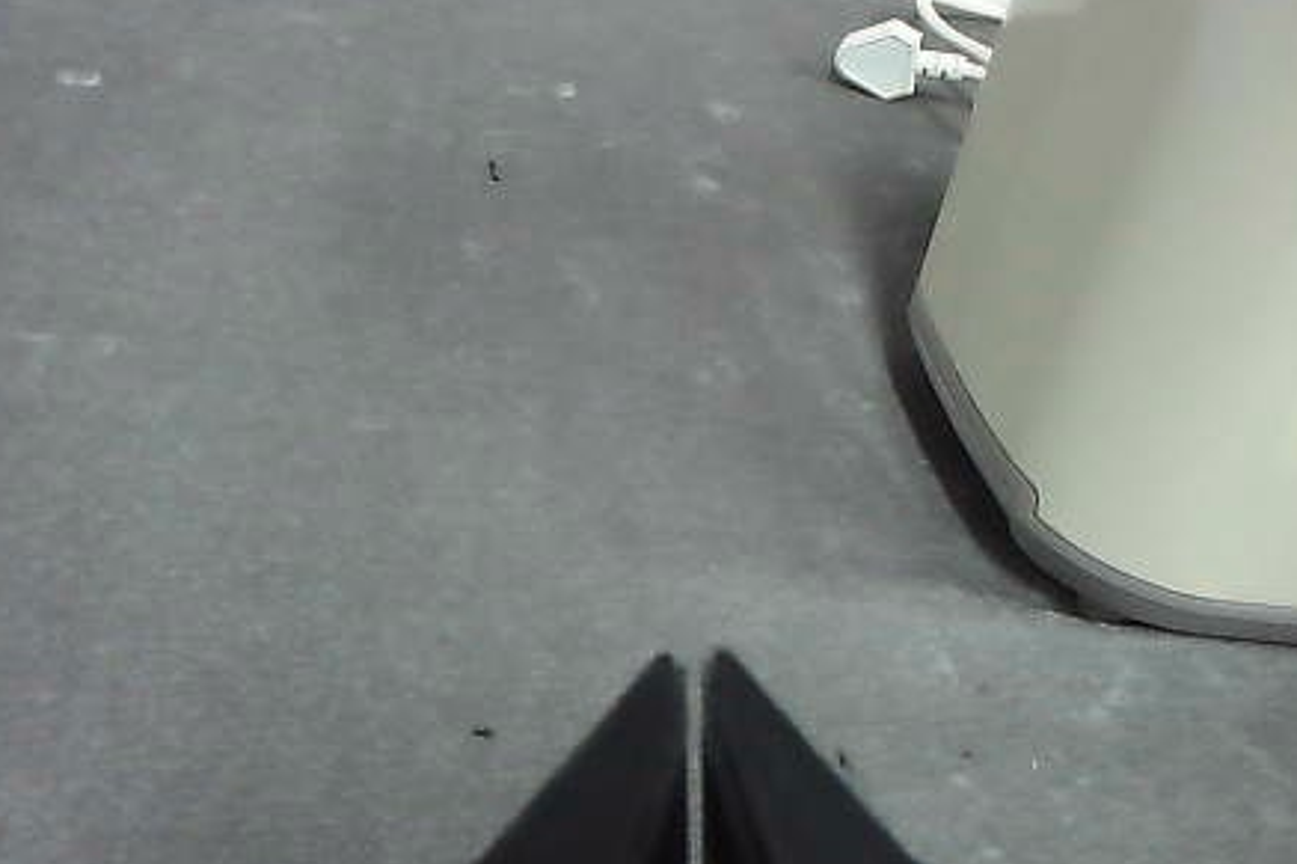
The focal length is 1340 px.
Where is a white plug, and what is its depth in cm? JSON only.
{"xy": [882, 60], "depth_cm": 60.6}
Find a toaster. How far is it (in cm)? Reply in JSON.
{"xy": [1271, 292], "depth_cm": 26.9}
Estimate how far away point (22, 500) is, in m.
0.298
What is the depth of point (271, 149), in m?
0.456
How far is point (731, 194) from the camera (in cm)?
49.8
